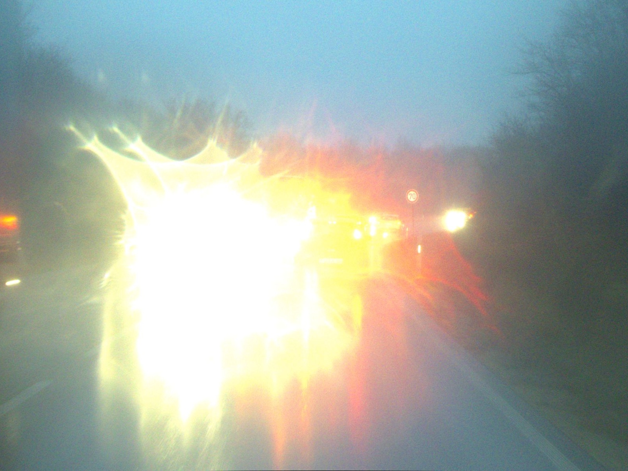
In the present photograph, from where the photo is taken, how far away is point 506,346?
16285mm

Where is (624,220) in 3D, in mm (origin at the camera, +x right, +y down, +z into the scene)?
(6838, -319, 29586)

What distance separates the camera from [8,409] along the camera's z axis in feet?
33.9

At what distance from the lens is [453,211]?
7313 cm

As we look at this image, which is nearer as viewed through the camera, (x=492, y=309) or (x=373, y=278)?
(x=492, y=309)

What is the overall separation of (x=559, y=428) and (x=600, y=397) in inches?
60.1

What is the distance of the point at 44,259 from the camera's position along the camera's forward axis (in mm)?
15057

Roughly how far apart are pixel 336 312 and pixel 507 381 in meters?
16.0

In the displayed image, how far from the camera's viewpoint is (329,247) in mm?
28697

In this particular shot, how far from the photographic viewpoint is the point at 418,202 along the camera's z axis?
7331 centimetres

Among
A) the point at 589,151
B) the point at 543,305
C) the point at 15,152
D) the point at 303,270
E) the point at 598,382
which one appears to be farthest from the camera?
the point at 589,151

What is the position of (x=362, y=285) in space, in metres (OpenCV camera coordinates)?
(1.03, 1.06, 28.59)

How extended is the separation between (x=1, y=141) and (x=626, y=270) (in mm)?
16921

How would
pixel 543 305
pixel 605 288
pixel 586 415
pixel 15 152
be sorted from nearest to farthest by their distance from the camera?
pixel 586 415 → pixel 15 152 → pixel 543 305 → pixel 605 288

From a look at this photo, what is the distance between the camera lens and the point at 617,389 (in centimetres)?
1162

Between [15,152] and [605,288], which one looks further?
[605,288]

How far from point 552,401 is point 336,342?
683 inches

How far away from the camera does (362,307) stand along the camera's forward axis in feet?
93.8

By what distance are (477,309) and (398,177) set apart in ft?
169

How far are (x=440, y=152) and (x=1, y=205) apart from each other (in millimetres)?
60816

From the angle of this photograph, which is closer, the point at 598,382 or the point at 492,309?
the point at 598,382

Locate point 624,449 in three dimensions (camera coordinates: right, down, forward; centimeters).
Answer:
(210, 144, 910)

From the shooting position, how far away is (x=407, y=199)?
73331 millimetres
